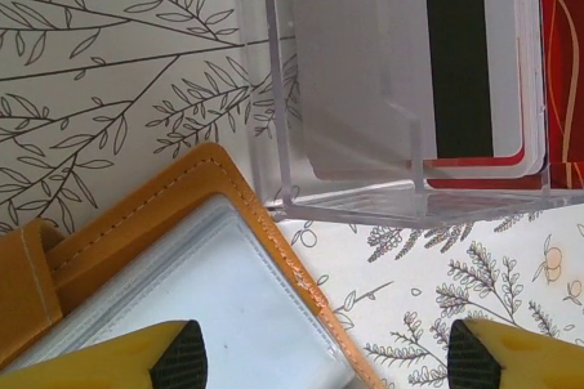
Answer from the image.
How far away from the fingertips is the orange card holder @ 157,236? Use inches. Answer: 1.9 in
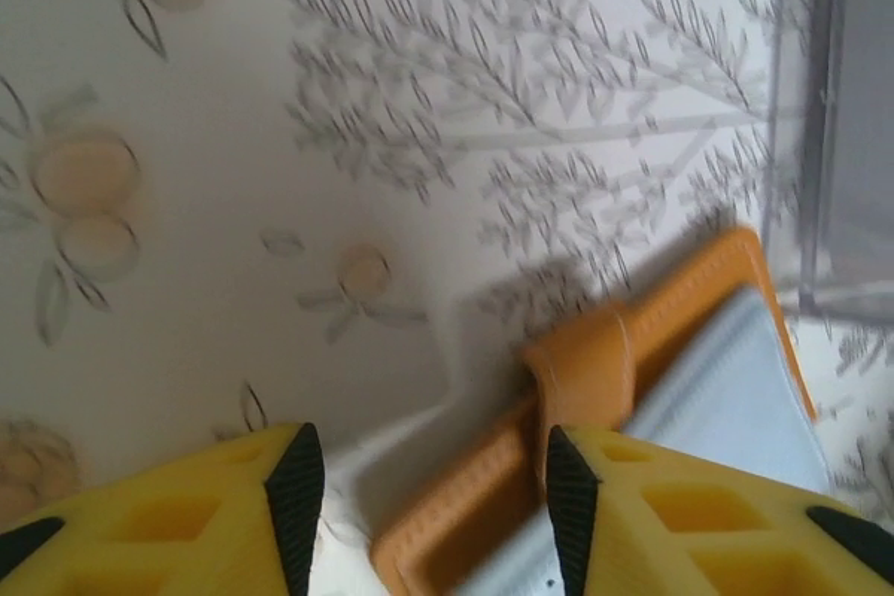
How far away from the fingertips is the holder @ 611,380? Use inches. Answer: 1.3 in
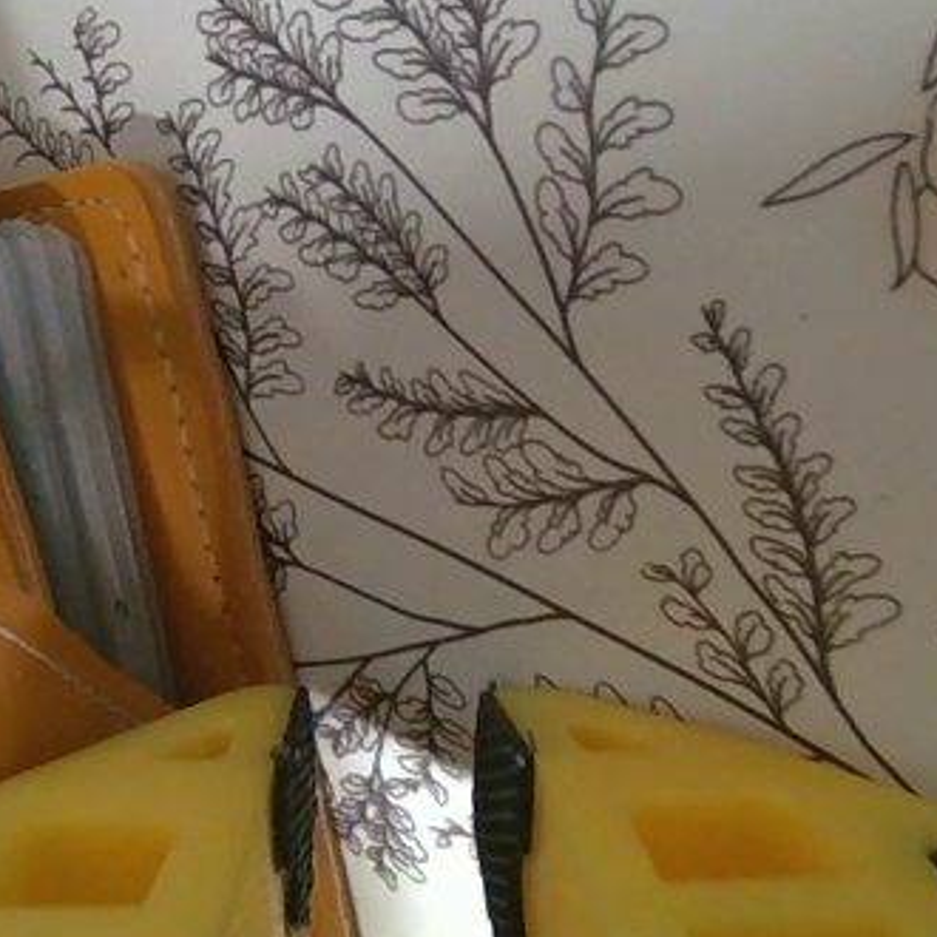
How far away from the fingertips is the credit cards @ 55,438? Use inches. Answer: 1.5 in
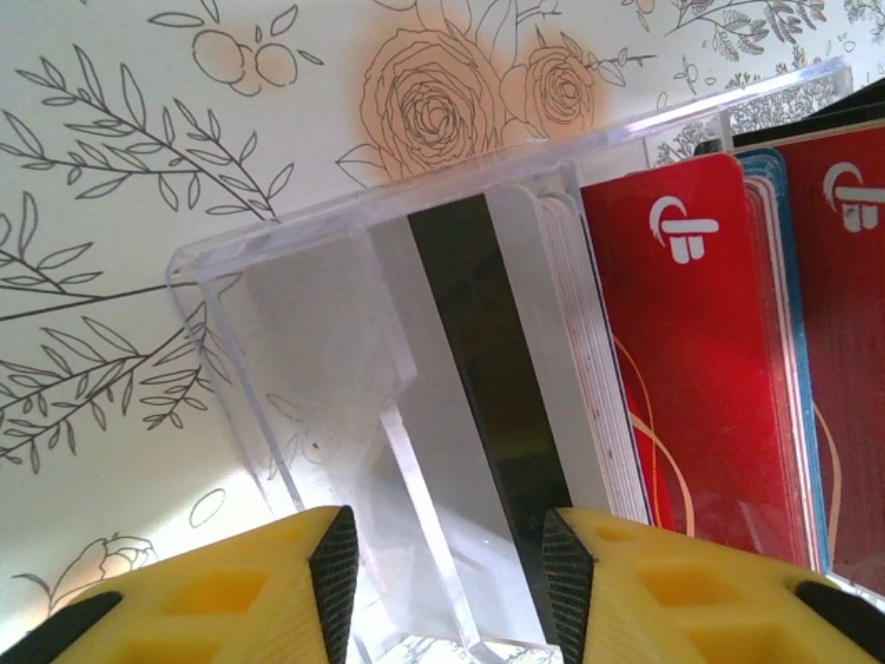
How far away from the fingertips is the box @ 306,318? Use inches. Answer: 1.8 in
